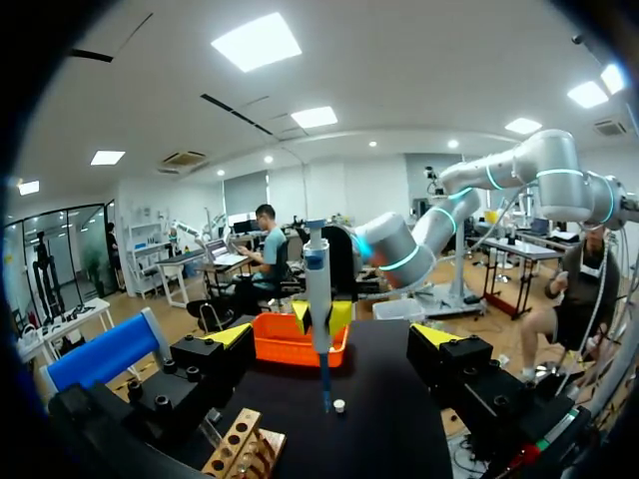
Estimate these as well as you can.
Question: Point x=397, y=121 to the pipette at pixel x=318, y=289, how far?
Answer: 3.72 m.

Question: Camera-to-pipette at pixel x=318, y=289 range?
Answer: 0.20 m.

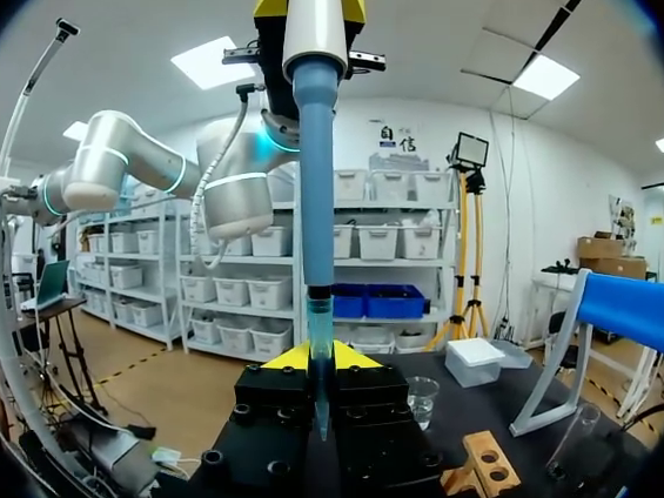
Question: Point x=207, y=283 to point x=415, y=226, how far?
Answer: 1.76 m.

Question: Camera-to-point x=207, y=283 range?
Answer: 1.97 m.

